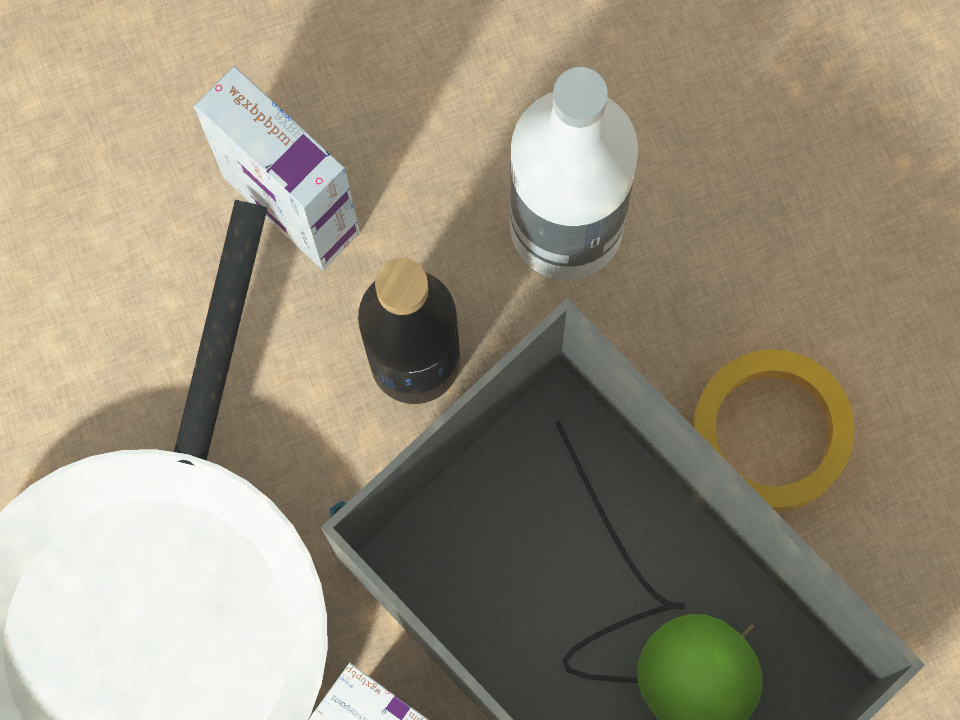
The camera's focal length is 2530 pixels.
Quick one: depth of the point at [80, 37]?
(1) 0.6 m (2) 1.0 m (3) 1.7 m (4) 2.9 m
(3) 1.7 m
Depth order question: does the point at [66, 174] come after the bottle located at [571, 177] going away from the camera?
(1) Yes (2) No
(1) Yes
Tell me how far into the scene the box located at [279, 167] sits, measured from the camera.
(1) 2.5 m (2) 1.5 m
(2) 1.5 m
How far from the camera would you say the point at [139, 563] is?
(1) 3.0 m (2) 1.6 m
(2) 1.6 m
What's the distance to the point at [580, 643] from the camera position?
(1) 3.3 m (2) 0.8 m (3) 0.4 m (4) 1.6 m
(4) 1.6 m
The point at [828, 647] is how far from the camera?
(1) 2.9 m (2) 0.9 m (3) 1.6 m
(3) 1.6 m
